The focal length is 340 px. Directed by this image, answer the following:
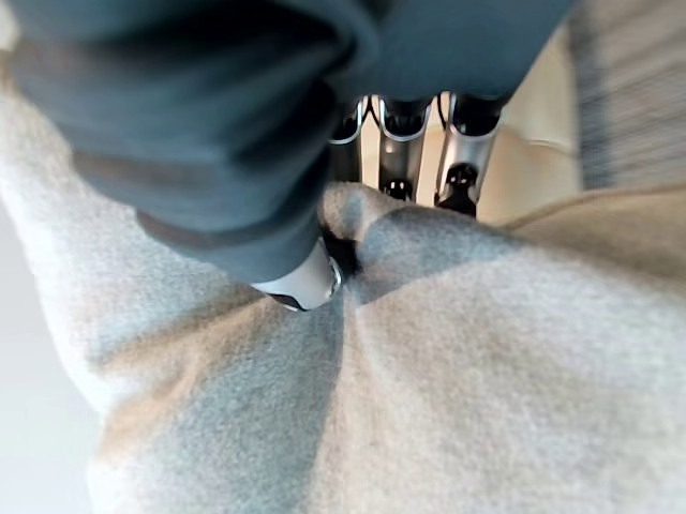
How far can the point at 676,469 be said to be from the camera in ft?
0.226

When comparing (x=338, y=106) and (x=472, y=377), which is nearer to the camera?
(x=338, y=106)

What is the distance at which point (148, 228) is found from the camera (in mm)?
64

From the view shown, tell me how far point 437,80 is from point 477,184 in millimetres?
87

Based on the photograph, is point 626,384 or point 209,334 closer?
point 626,384

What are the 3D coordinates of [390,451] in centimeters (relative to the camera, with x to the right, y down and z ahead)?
(1.7, 4.9, 9.4)

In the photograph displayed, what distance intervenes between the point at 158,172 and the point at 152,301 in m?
0.063

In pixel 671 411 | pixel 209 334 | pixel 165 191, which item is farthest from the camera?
pixel 209 334

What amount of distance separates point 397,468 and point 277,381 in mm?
41

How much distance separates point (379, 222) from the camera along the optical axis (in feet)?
0.356

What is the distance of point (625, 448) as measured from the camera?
0.242ft

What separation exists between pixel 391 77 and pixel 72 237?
92mm

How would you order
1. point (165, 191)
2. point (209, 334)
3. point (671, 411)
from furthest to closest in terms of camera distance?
point (209, 334)
point (671, 411)
point (165, 191)

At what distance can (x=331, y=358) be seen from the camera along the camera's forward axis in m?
0.109

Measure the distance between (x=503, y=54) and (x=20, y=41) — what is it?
7.5 centimetres

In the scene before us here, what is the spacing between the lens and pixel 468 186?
14.2 centimetres

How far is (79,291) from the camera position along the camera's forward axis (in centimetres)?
9.7

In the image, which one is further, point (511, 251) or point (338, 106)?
point (511, 251)

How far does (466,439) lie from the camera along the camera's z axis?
0.282 ft

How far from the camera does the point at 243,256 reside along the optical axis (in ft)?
0.222

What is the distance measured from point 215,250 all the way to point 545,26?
0.239ft

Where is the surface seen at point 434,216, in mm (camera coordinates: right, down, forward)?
(32, -17, 104)

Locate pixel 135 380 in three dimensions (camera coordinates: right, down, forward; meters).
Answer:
(-0.058, 0.032, 0.101)
